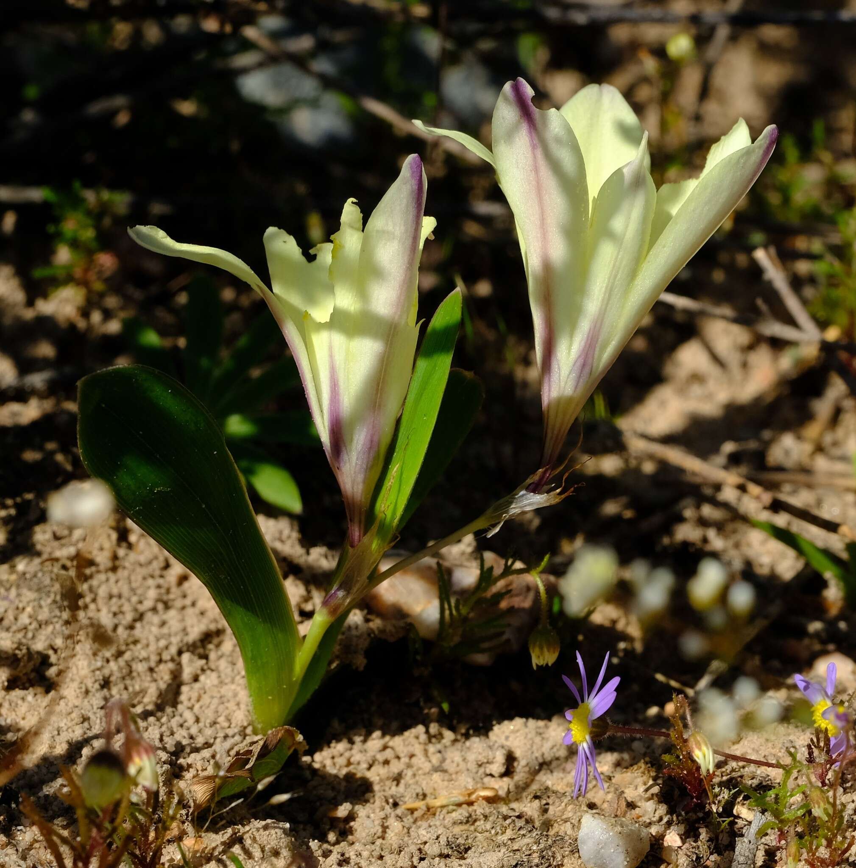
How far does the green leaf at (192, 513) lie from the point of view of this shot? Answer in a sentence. The green leaf at (192, 513) is at a depth of 6.6 in.
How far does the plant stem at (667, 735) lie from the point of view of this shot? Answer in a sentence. The plant stem at (667, 735) is at a depth of 6.7 in.
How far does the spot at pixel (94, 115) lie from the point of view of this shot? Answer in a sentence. The spot at pixel (94, 115) is at a depth of 10.4 in.
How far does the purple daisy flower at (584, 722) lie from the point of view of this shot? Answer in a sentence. The purple daisy flower at (584, 722) is at a depth of 6.6 in.
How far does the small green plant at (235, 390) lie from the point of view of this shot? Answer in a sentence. The small green plant at (235, 390) is at a depth of 8.8 in.
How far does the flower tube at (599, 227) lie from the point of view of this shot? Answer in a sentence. The flower tube at (599, 227) is at a depth of 6.3 in.
